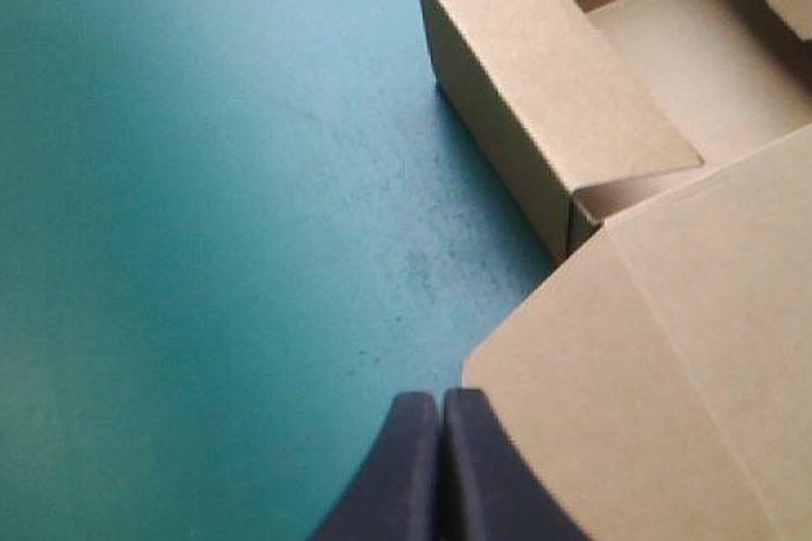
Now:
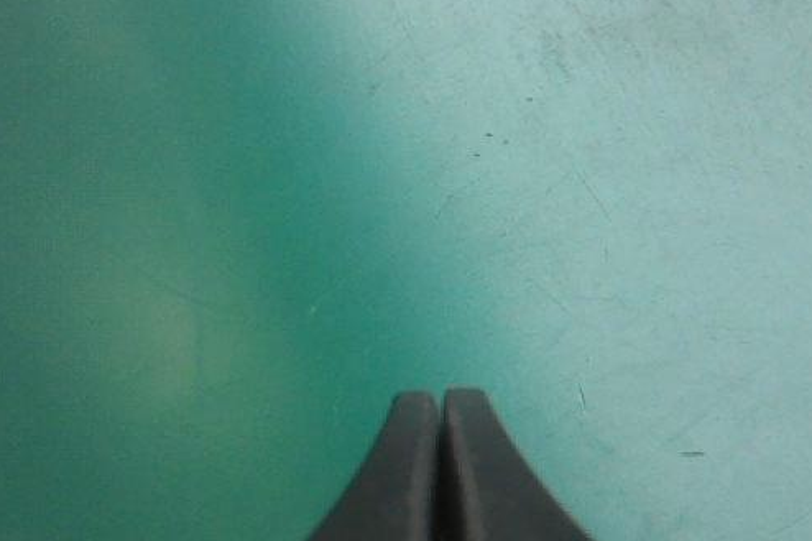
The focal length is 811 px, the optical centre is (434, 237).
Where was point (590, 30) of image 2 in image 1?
[451, 253]
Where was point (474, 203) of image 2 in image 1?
[348, 422]
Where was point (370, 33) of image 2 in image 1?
[250, 245]
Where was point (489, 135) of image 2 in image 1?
[361, 353]
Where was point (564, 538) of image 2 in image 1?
on the gripper
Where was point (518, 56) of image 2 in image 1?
[388, 275]
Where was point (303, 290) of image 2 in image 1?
[183, 514]
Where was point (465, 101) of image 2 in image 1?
[340, 318]
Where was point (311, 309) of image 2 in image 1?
[191, 535]
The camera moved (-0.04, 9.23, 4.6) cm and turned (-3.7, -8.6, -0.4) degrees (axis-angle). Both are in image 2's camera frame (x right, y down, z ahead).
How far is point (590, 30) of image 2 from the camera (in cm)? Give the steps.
In image 1: (451, 253)
Lens distortion: small
Without the rotation = (451, 253) rotated by (3.7, 8.6, 0.4) degrees = (574, 201)
Parallax in y = 201 - 30 = 171 px
Pixels from centre = 201 - 237 = -36 px
Depth = (focal length * move down - pixels from centre * move ahead) / parallax = (811 * 9.23 - (-36) * 4.6) / 171 = (7485.53 - (-165.6)) / 171 = 7651.13 / 171 = 44.7 cm
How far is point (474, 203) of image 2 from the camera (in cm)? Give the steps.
In image 1: (348, 422)
Lens distortion: small
Without the rotation = (348, 422) rotated by (3.7, 8.6, 0.4) degrees = (469, 367)
Parallax in y = 367 - 203 = 164 px
Pixels from centre = 367 - 237 = 130 px
Depth = (focal length * move down - pixels from centre * move ahead) / parallax = (811 * 9.23 - 130 * 4.6) / 164 = (7485.53 - 598) / 164 = 6887.53 / 164 = 42.0 cm
